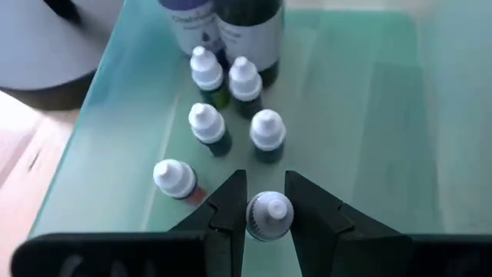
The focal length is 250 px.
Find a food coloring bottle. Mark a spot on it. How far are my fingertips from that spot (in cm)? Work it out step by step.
Where the fingertips would meet: pixel (270, 184), depth ≈ 11.0 cm
Food coloring bottle: pixel (268, 217), depth ≈ 8.0 cm
Forward = object depth − fingertip depth = 8.0 − 11.0 = -3.0 cm
Right of the fingertips ≈ -0.3 cm
Down from the fingertips ≈ 0.5 cm
Distance = √(forward² + right² + down²) = √((-3.0)² + (-0.3)² + 0.5²) = 3.1 cm
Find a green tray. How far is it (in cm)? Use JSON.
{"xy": [361, 115], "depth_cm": 16.1}
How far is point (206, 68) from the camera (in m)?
0.14
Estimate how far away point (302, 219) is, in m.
0.08
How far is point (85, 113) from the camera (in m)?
0.11
